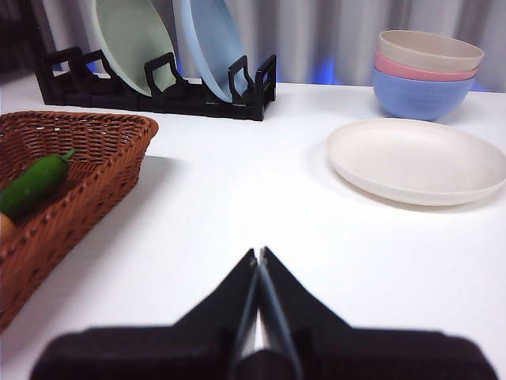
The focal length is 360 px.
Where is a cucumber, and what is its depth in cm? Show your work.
Location: (35, 184)
Endpoints: (27, 168), (50, 195)
Apparent size = √((50 − 27)² + (195 − 168)²) = 35 px
True size ≈ 3.3 cm
Depth = focal length × true size ÷ apparent size = 360 × 3.3 ÷ 35 = 33.9 cm
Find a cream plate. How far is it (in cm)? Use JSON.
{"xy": [415, 158], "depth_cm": 45.3}
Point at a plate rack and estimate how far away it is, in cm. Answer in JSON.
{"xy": [159, 90], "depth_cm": 60.6}
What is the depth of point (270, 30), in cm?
73.3
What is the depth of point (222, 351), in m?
0.064
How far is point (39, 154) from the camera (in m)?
0.429
